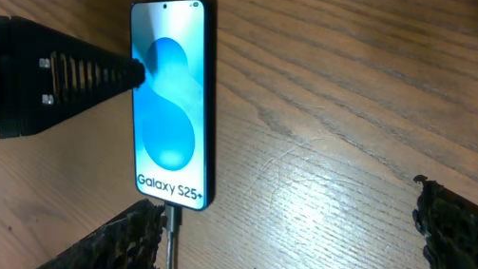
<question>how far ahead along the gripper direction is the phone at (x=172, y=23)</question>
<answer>About 15.7 cm.</answer>
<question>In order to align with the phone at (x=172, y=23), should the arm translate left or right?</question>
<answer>Left.</answer>
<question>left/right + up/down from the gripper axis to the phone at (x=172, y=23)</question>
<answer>7.7 cm left; 3.3 cm up.</answer>
